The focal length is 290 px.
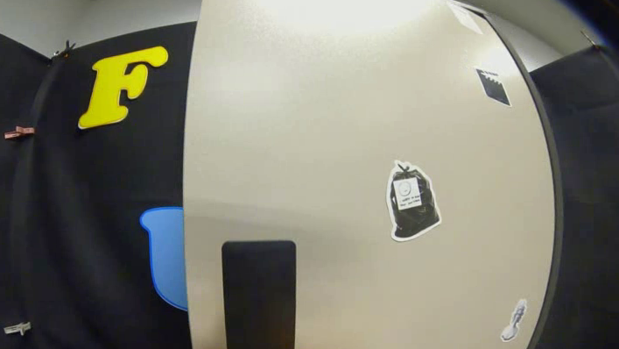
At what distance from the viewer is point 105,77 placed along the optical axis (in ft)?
2.231

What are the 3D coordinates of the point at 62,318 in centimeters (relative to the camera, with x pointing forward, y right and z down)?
(47.5, -68.6, 42.1)

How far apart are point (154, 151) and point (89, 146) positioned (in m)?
0.211

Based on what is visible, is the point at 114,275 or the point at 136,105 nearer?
the point at 114,275

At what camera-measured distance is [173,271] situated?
601 millimetres

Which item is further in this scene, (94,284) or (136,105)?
(136,105)

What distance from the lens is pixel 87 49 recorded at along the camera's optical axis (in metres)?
0.704

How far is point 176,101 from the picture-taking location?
700 mm

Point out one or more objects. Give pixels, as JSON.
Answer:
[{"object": "off-white shoe cabinet door", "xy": [327, 127]}]

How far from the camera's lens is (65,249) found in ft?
1.770

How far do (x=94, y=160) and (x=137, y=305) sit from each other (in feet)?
1.539

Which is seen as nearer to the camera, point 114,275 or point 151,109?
point 114,275

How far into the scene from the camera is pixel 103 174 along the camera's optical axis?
0.620 metres

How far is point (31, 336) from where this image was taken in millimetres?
389

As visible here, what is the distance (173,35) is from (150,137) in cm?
42.3

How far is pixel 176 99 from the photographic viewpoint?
0.701 meters

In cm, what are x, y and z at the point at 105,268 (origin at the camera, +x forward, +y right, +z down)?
(56.2, -52.1, 25.3)

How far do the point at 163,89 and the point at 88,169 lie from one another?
1.074 feet
